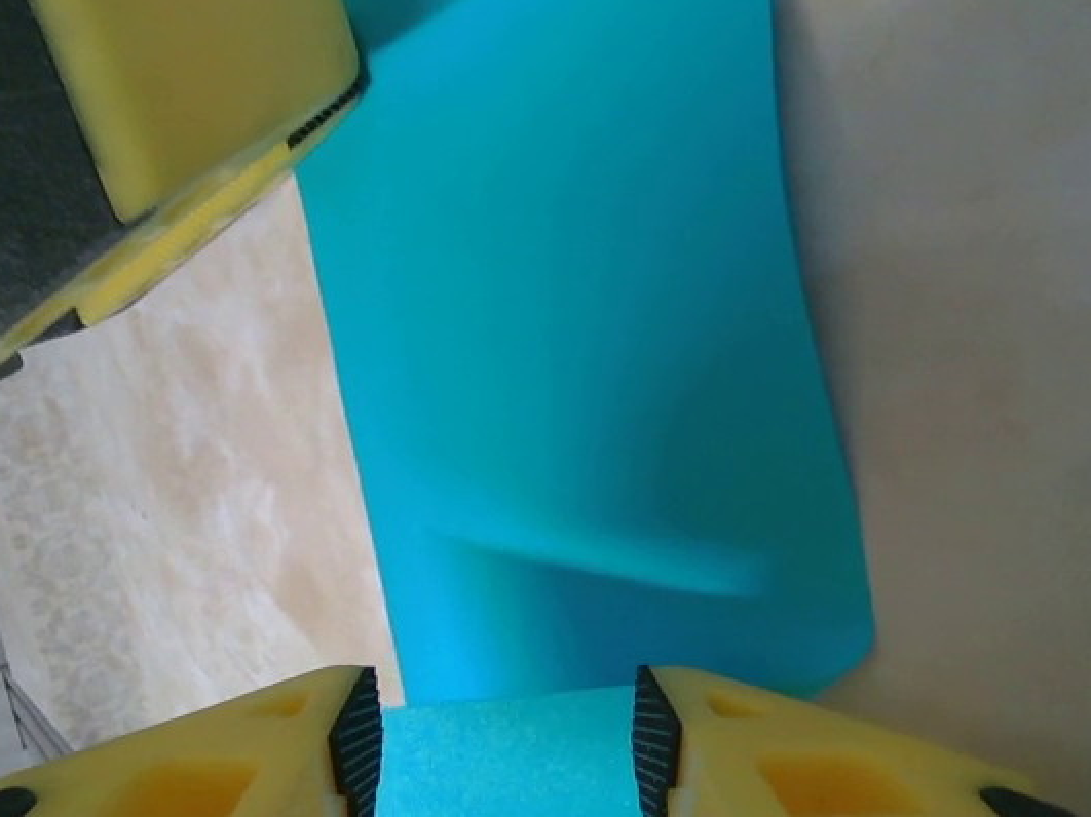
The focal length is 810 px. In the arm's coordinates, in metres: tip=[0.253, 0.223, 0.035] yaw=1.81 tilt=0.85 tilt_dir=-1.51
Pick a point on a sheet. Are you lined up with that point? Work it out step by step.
Sheet: pixel (586, 308)
Where the gripper would land if it went straight down: (641, 624)
Offset right in the picture ≈ -0.011 m
Offset up in the picture ≈ 0.042 m
Picture right, in the arm's axes = (cos(yaw), sin(yaw)) = (cos(1.81), sin(1.81)) = (-0.237, 0.972)
Picture up, in the arm's axes = (-sin(yaw), cos(yaw)) = (-0.972, -0.237)
Move = offset right × picture right + offset up × picture up = -0.011 × (-0.237, 0.972) + 0.042 × (-0.972, -0.237) = (-0.038, -0.021) m
Target = tip + move = (0.253, 0.223) + (-0.038, -0.021) = (0.215, 0.202) m
Distance to move = √((-0.038)² + (-0.021)²) = 0.043 m
Lined up (within 0.02 m)? 0.043 ≥ 0.02, so no
